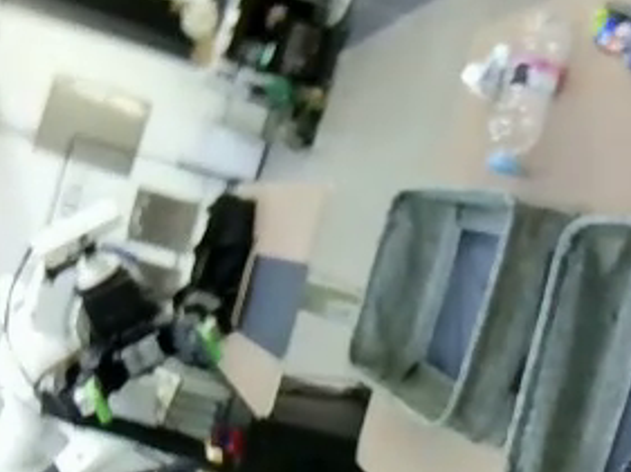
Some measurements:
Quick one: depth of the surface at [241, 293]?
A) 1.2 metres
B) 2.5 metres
B) 2.5 metres
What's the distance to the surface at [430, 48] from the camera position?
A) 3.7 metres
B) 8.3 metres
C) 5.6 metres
A) 3.7 metres
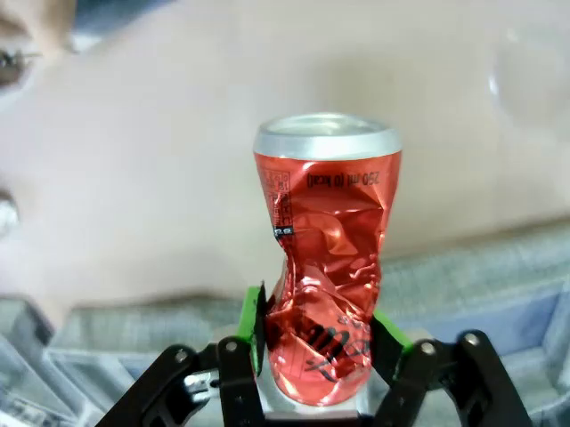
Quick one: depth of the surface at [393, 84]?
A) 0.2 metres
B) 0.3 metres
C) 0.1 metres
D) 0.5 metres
A) 0.2 metres
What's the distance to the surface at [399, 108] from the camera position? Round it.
0.2 metres
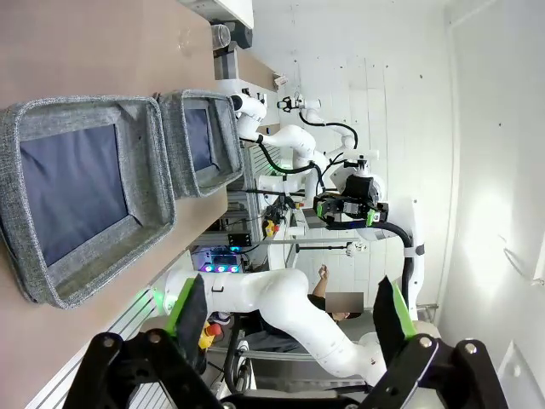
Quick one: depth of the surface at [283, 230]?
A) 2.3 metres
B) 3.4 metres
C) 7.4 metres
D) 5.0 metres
A) 2.3 metres
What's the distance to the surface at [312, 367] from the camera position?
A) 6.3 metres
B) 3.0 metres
B) 3.0 metres
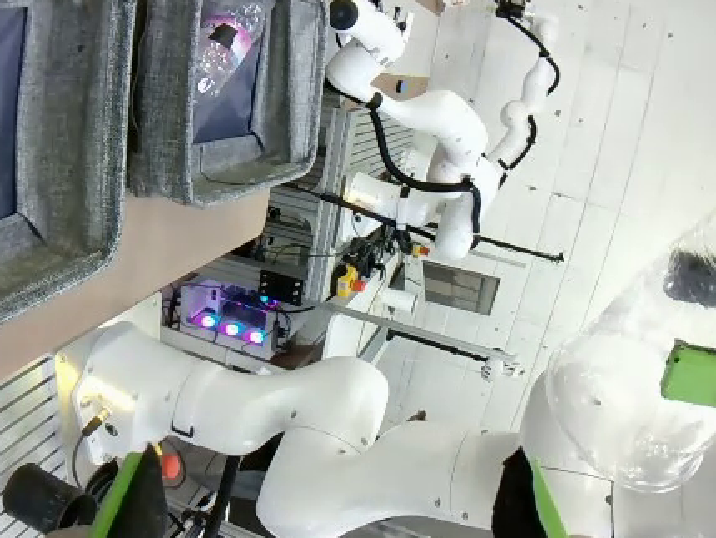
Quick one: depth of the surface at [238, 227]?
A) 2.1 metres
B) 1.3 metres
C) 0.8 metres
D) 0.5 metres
C) 0.8 metres
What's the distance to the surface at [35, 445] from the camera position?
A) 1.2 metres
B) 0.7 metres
B) 0.7 metres
